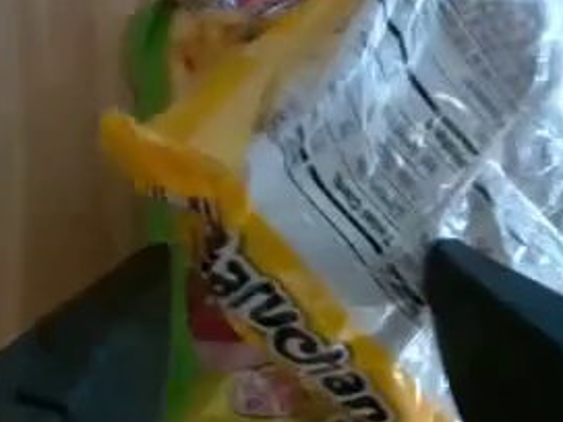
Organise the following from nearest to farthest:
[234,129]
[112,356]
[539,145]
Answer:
[112,356] → [234,129] → [539,145]

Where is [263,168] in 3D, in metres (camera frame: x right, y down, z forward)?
(-0.002, -0.006, 0.088)

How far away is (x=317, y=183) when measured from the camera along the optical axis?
9.2 centimetres

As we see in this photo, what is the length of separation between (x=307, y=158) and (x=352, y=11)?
0.023 meters

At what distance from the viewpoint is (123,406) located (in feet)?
0.248

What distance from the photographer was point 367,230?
0.097m

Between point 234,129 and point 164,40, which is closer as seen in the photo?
point 234,129

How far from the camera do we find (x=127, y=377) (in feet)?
0.251

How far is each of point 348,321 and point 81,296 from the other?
37mm

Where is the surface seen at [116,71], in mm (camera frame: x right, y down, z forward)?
(-36, -31, 144)

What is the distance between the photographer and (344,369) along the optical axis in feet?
0.326

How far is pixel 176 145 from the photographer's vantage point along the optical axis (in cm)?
9.1

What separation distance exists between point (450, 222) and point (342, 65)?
0.097 ft

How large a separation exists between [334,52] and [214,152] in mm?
22

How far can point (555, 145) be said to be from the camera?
0.117m

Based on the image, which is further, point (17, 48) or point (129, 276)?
point (17, 48)

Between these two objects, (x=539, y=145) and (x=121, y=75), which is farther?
(x=121, y=75)

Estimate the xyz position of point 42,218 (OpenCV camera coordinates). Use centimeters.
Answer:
(-4.8, 0.1, 13.3)

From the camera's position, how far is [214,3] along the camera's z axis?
0.124 m

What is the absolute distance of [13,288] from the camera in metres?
0.130

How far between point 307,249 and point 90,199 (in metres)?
0.065

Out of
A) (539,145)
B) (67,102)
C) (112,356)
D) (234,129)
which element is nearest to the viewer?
(112,356)
